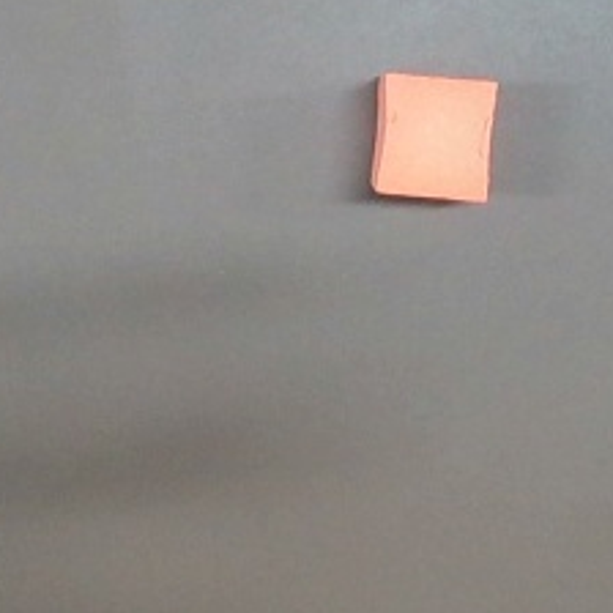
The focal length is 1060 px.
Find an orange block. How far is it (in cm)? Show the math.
Pixel: (436, 119)
Edges: (429, 199), (438, 79)
Apparent span = √((438 − 429)² + (199 − 79)²) = 120 px
Actual span ≈ 6.4 cm
Depth = focal length × actual span / apparent span = 1060 × 6.4 / 120 = 56.5 cm
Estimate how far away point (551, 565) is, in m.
0.67
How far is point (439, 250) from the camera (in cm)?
62.7
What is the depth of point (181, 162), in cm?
62.0
